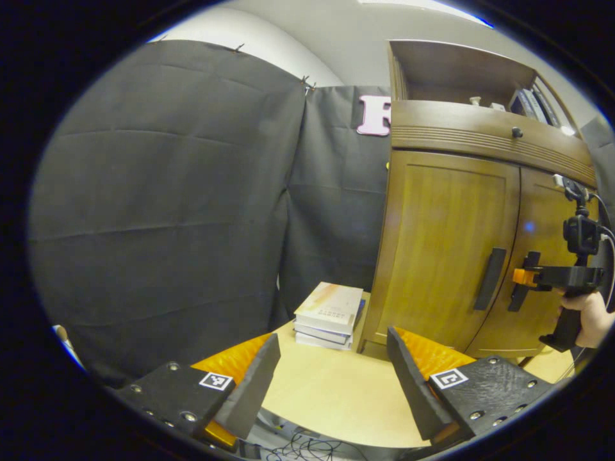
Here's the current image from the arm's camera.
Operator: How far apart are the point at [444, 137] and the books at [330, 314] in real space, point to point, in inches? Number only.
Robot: 22.7
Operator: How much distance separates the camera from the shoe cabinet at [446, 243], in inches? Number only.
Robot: 11.9
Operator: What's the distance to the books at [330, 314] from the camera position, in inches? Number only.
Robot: 21.5
